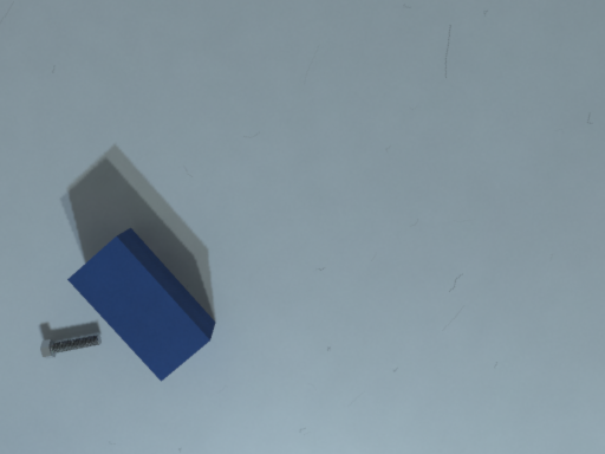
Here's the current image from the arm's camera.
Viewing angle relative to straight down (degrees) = 8°
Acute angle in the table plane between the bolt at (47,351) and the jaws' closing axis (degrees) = 13°
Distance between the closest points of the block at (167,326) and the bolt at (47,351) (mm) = 16 mm
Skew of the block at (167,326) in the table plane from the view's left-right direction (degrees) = 50°
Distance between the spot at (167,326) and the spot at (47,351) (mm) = 64 mm
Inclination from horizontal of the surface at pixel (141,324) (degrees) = 0°
